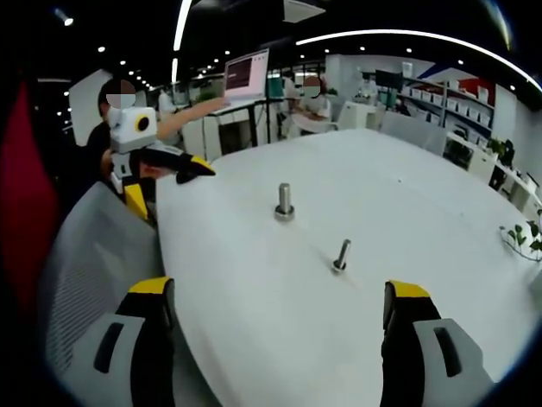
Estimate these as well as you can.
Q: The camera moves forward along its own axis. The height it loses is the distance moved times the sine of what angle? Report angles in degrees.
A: 35 degrees.
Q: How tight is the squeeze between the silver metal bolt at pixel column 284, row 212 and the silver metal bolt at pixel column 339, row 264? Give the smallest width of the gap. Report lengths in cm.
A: 12 centimeters.
